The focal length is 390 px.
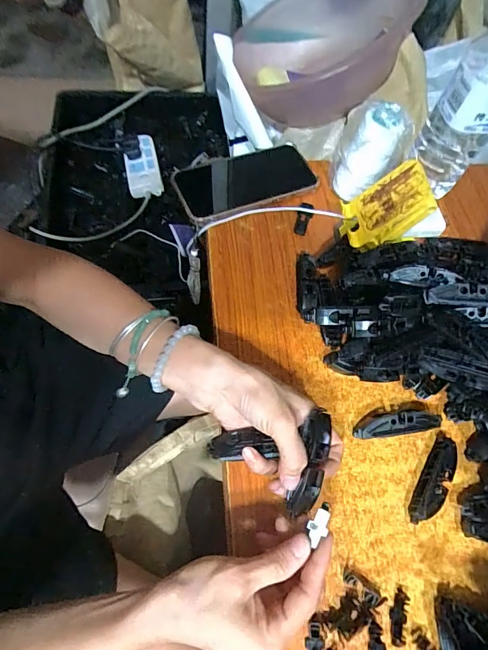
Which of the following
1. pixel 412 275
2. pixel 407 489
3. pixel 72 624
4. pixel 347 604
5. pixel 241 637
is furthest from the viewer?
pixel 412 275

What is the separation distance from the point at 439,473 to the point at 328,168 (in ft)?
1.237

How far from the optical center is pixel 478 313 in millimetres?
356

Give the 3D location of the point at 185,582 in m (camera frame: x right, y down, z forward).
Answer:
(-0.038, 0.165, 0.250)

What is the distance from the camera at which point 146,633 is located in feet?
0.810

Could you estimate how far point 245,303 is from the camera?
1.341ft

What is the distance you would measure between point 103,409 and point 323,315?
305 millimetres

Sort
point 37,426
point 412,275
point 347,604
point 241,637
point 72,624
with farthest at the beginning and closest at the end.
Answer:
point 37,426 → point 412,275 → point 347,604 → point 72,624 → point 241,637

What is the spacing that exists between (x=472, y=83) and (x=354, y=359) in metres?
0.295

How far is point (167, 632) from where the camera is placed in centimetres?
24.5

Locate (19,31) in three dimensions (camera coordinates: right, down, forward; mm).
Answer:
(-972, -1272, 1689)

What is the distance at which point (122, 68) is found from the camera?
1206 mm

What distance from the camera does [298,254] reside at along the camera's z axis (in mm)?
446

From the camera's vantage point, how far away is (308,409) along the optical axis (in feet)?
1.015

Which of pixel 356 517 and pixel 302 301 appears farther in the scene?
pixel 302 301

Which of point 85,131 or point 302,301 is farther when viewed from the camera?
point 85,131

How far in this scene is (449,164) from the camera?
46.8 centimetres

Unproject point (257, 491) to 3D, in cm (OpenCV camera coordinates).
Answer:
(1.1, 14.2, 33.1)

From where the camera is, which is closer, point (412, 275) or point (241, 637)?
point (241, 637)

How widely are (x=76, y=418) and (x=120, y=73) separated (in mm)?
1189

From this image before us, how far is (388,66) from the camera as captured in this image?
0.623 meters

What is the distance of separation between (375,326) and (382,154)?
20.0cm

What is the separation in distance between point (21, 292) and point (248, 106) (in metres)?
0.554
